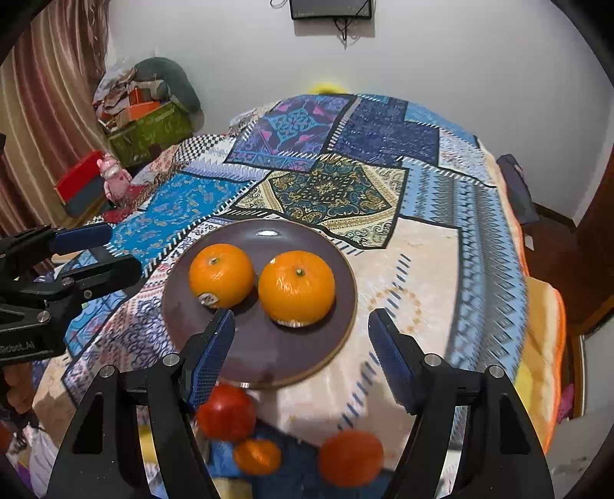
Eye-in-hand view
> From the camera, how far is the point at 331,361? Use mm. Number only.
189
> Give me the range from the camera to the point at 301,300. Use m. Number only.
0.184
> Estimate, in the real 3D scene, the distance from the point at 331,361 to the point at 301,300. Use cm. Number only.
6.3
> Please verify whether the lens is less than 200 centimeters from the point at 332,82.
Yes.
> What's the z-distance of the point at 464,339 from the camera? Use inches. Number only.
6.6
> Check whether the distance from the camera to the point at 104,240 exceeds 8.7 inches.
No.
